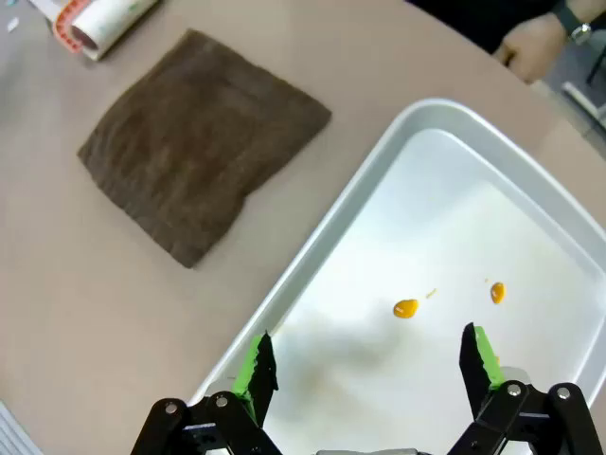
The real-world distance between the point at (313, 109) and the point at (547, 233) is approximately 0.23 m.
Measured from the camera, the point at (204, 265) is 0.25 m away.
The point at (313, 109) has a depth from the camera of 0.26 m.
Looking through the camera, the point at (425, 73) is about 0.27 m away.
Looking through the camera, the point at (527, 235) is about 0.25 m away.
From the lens, the point at (52, 303) is about 0.25 m away.
The distance from the camera to the point at (277, 276) is 0.25 m.
The distance of the point at (277, 276) from the point at (527, 235) is about 0.21 m.
